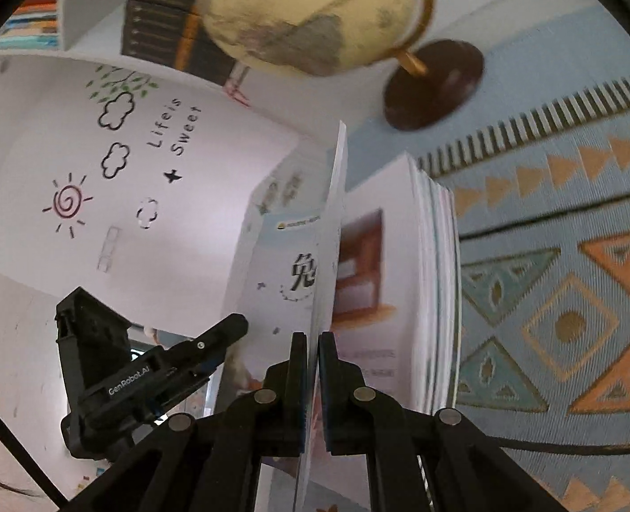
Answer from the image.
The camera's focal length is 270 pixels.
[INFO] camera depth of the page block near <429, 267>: 15 cm.
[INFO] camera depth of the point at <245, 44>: 16 cm.
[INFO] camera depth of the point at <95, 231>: 112 cm.
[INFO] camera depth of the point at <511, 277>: 13 cm.
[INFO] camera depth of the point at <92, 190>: 112 cm.
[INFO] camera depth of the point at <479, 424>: 12 cm.
